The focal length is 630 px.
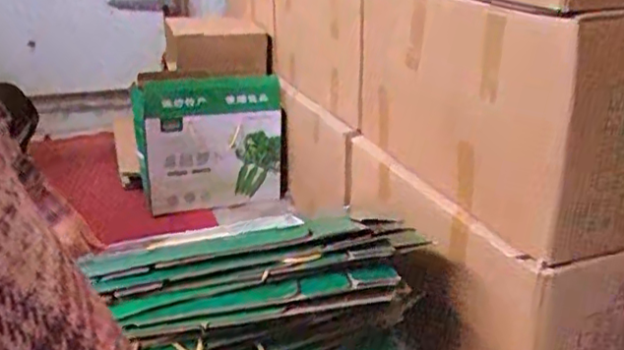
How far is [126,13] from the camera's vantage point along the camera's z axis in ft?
7.633

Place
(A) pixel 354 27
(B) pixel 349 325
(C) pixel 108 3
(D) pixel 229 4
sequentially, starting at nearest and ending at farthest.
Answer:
(B) pixel 349 325 → (A) pixel 354 27 → (D) pixel 229 4 → (C) pixel 108 3

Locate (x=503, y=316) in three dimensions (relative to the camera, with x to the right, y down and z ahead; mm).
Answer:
(294, 217, 964)

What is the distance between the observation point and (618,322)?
0.885 m

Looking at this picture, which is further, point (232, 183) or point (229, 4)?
point (229, 4)

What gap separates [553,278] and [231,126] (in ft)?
3.394

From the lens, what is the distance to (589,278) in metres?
0.813

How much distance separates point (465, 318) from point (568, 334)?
0.564 ft

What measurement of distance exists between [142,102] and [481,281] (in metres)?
1.030

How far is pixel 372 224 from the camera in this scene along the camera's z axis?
91.1cm

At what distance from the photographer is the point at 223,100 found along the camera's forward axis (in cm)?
163.5

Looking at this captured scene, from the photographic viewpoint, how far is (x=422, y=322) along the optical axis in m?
1.072

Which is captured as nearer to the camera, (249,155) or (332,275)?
(332,275)

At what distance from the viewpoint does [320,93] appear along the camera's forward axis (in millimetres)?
1545

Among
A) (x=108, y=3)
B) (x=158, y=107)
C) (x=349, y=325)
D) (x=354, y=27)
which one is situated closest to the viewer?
(x=349, y=325)

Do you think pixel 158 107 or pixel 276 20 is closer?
pixel 158 107

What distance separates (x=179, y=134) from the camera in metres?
1.601

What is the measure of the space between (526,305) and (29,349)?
0.841 m

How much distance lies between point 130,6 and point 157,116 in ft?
2.962

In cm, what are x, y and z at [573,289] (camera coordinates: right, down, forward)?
(34.4, 15.1, 82.6)

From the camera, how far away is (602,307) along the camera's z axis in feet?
2.780

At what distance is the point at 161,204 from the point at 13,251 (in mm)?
1508

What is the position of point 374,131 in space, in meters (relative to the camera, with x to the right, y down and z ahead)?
(0.136, -0.096, 1.369)
